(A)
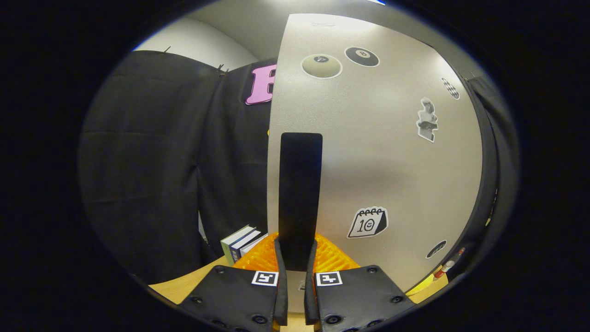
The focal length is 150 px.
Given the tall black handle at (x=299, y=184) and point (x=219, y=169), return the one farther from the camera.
point (x=219, y=169)
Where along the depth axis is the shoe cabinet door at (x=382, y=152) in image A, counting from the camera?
approx. 13 cm
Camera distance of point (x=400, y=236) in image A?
approx. 14 cm
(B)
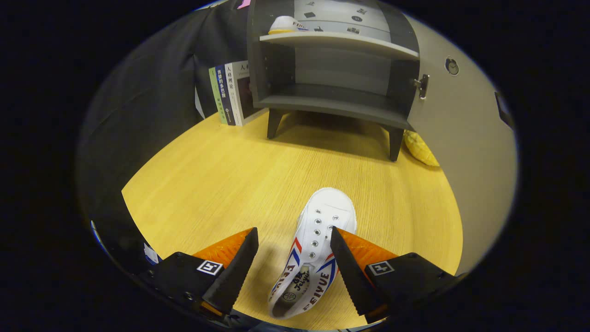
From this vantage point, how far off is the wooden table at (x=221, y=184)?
approx. 27 cm
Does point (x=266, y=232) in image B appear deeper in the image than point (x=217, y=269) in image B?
yes
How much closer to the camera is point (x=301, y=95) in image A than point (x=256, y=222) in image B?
8 cm
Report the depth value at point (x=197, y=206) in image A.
approx. 75 cm
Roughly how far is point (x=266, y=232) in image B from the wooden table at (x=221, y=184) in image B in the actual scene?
approx. 15 cm
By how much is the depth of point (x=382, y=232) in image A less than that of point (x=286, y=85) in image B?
28 cm
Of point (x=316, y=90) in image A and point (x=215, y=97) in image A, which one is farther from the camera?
point (x=215, y=97) in image A
